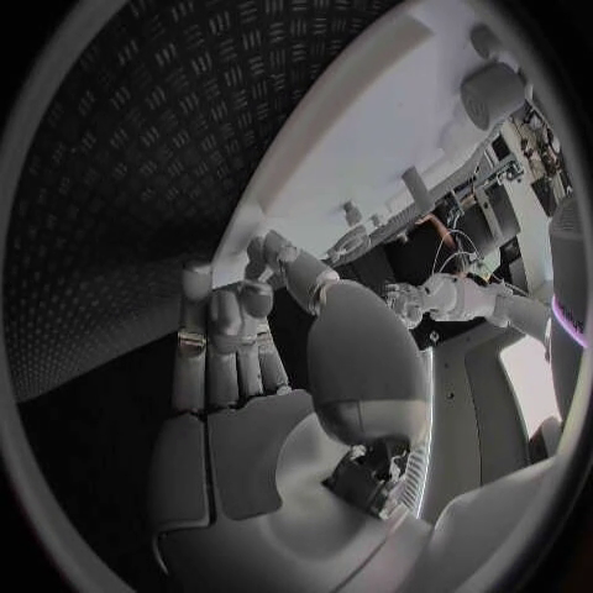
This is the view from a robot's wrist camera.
[request] Which is closer to the camera if you compare point [195, 178] and point [361, 205]?
A. point [361, 205] B. point [195, 178]
[reply] B
[request] distance camera point [269, 140]
A. 0.043 m B. 0.110 m C. 0.174 m D. 0.069 m
[reply] D
[request] Guess how far point [271, 167] is from the lens.
A. 0.074 m B. 0.043 m
[reply] A
[request] How far does the camera sit from point [287, 115]?
A. 0.132 m B. 0.028 m C. 0.013 m D. 0.061 m
[reply] D
[request] Estimate the distance between the camera and point [398, 137].
A. 0.048 m B. 0.070 m
[reply] B
[request] Looking at this photo, what's the depth of point [171, 220]?
A. 0.038 m B. 0.104 m C. 0.074 m D. 0.053 m
[reply] C
